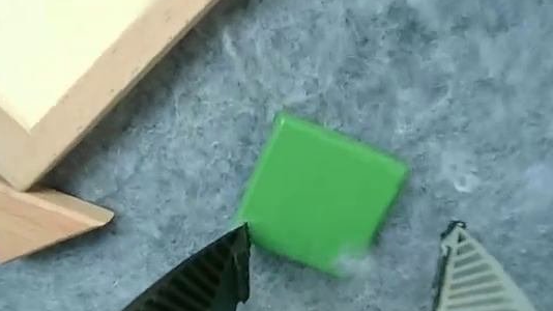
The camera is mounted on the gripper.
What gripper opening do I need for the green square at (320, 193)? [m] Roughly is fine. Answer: Approx. 0.03 m.
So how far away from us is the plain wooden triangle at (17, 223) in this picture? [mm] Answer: Approx. 124 mm.
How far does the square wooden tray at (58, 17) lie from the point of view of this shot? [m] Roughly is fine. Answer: Approx. 0.12 m.
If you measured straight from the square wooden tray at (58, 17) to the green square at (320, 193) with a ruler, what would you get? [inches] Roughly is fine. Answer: Approx. 3 in.
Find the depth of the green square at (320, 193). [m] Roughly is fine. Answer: Approx. 0.12 m.
